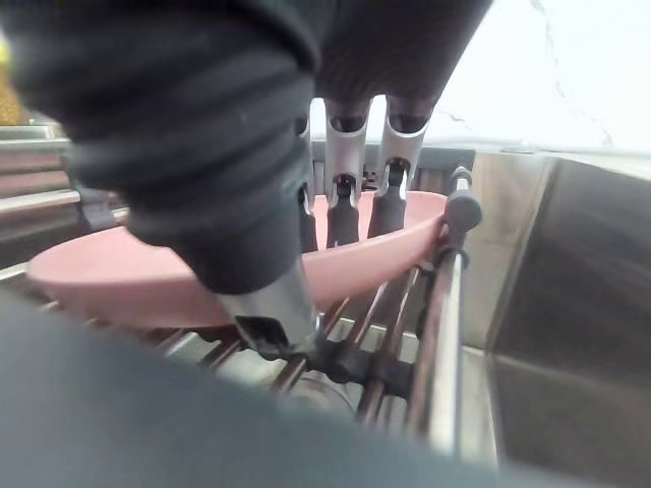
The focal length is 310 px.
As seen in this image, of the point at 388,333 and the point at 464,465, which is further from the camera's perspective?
the point at 388,333

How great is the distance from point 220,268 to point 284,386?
39mm

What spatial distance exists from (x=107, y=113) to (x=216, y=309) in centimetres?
5.6

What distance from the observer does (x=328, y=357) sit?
0.092 m

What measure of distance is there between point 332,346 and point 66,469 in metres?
0.067

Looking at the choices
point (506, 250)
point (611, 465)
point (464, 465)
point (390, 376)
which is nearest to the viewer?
point (464, 465)

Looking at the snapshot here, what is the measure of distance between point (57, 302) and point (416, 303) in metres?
0.118

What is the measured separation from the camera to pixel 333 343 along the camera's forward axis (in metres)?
0.096

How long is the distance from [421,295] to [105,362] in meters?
0.095

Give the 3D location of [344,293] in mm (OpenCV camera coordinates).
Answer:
(8, 11, 95)

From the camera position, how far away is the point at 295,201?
6.3 cm

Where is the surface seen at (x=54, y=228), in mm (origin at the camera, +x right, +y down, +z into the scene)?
(-154, -16, 177)

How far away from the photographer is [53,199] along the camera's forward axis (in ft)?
0.585

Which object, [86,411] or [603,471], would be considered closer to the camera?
[86,411]

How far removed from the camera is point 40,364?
60mm

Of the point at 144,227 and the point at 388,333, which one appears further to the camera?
the point at 388,333

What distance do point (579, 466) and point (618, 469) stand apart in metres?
0.020

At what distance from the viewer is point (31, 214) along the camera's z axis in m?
0.170

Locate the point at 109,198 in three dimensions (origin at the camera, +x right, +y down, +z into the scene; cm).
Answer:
(-13.5, -3.7, 19.7)

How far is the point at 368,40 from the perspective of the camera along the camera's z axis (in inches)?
2.60

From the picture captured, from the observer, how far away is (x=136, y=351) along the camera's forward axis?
6.4 cm

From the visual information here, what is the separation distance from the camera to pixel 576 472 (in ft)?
0.507

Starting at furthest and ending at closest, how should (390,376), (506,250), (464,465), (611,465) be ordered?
1. (506,250)
2. (611,465)
3. (390,376)
4. (464,465)
